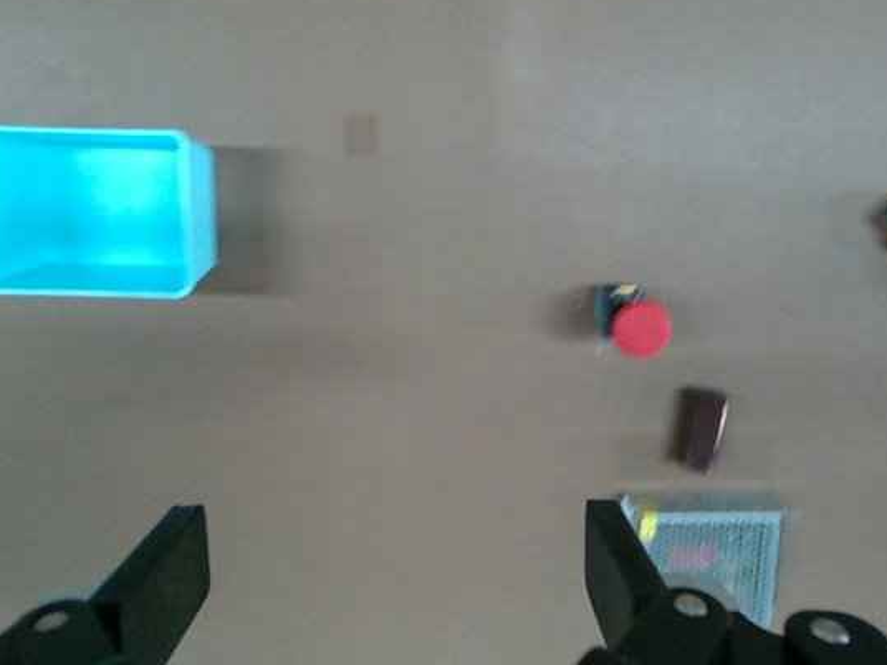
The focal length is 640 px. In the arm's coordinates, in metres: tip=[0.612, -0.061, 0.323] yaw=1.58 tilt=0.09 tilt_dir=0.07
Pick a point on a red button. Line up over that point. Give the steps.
Red button: pixel (642, 325)
Where the gripper would land: (424, 280)
Offset right in the picture: about 0.145 m
Offset up in the picture: about -0.019 m
Picture right, in the arm's axes = (cos(yaw), sin(yaw)) = (cos(1.58), sin(1.58)) = (-0.009, 1.000)
Picture up, in the arm's axes = (-sin(yaw), cos(yaw)) = (-1.000, -0.009)
Move = offset right * picture right + offset up * picture up = 0.145 * (-0.009, 1.000) + (-0.019) * (-1.000, -0.009) = (0.018, 0.145) m
New position = tip + move = (0.612, -0.061) + (0.018, 0.145) = (0.630, 0.084) m
Distance to move = sqrt(0.018^2 + 0.145^2) = 0.146 m
Already lined up (within 0.02 m)? 0.146 >= 0.02, so no
